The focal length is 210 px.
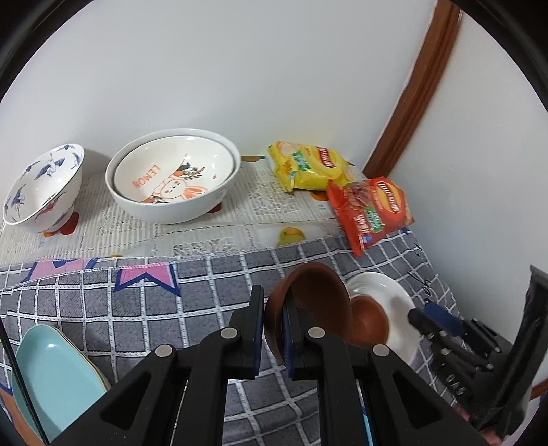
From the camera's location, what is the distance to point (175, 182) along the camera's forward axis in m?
0.300

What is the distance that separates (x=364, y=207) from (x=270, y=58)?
11.80 inches

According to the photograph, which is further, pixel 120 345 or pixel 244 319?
pixel 120 345

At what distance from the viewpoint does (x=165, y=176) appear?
0.991 ft

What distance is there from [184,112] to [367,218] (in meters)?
0.348

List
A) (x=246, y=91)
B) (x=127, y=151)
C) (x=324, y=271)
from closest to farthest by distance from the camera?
(x=324, y=271), (x=127, y=151), (x=246, y=91)

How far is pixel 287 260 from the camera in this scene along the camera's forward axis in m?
0.270

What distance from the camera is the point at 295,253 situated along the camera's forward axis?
279 mm

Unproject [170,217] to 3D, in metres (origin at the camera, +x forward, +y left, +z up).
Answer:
(0.227, 0.117, 0.025)

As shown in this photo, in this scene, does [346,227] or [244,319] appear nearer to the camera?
[244,319]

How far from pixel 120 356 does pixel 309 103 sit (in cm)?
50.6

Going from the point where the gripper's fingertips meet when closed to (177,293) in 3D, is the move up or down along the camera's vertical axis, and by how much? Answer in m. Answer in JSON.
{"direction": "down", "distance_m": 0.026}

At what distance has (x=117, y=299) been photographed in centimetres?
18.0

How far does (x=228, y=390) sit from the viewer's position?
0.164 m

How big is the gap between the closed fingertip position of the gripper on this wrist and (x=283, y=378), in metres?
0.123

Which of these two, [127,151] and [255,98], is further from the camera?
[255,98]

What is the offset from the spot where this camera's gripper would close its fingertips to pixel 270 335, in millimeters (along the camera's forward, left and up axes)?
(-30, 0, -15)

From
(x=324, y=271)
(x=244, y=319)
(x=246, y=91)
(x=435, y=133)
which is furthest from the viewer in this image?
(x=435, y=133)

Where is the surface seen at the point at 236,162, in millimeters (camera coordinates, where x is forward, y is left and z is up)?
(278, 48, 105)

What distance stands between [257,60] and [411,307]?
0.434m

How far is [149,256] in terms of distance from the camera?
0.727ft

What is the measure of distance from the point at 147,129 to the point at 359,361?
1.339 feet

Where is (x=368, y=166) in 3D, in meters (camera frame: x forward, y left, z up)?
(0.562, -0.295, 0.216)

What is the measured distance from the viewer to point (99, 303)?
170 millimetres

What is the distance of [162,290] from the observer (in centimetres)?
20.8

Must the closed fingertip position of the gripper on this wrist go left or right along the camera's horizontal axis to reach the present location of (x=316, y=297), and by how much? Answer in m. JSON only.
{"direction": "right", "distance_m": 0.032}

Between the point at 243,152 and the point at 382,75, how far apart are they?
38.3 cm
